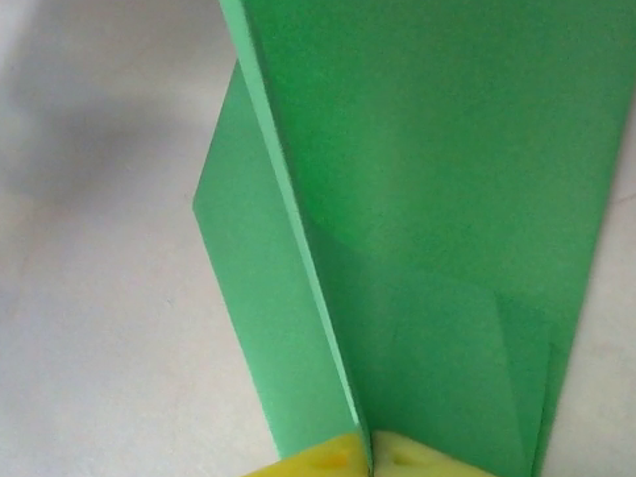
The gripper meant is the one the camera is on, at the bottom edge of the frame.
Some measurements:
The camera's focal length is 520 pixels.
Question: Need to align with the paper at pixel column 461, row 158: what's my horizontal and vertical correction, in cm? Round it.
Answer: right 2 cm, up 5 cm

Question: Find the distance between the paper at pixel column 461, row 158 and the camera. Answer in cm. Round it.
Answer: approximately 9 cm

